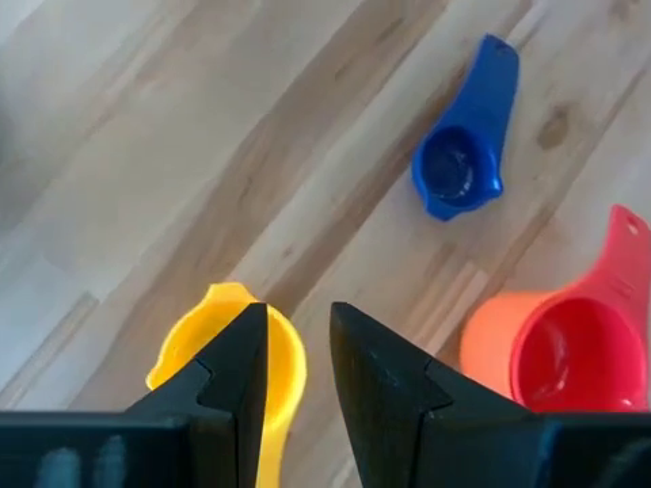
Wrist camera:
(1) If I pad the canvas so the handle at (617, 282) ends up centred, which side needs the extra padding, right or left?
Solution: right
(2) With pixel x growing to the right, is the x of the handle minus the x of the yellow cup at (225, 300) positive or negative?
Solution: positive
(3) Suppose the picture is rotated 270 degrees counterclockwise. Is the yellow cup at (225, 300) then in the top or bottom half?
Solution: top
(4) If the robot's leftward approach in the camera view was meant to end in line with the orange cup at (554, 350), which error did it make, overshot or stopped short?
Solution: overshot
(5) If you push the orange cup at (554, 350) sideways from its right side, as seen from the camera, does it move toward the gripper or away from the gripper?
Solution: toward the gripper
